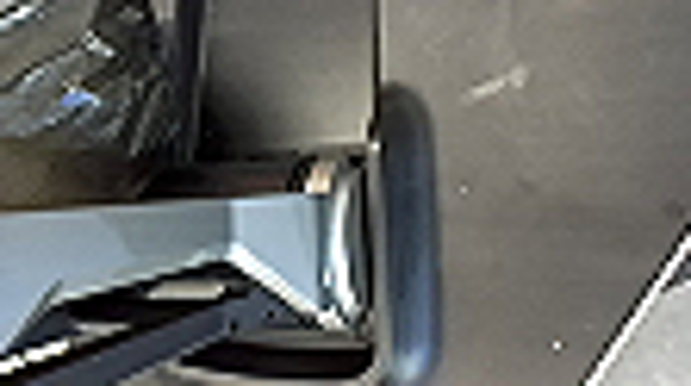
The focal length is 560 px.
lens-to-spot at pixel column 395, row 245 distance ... 15.2 inches
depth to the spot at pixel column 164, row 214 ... 8.8 inches
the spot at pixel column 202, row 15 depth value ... 21.1 inches
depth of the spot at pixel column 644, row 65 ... 15.0 inches
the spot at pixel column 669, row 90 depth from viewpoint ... 14.7 inches
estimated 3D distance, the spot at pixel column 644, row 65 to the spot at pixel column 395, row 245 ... 7.6 inches
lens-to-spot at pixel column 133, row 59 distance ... 14.6 inches
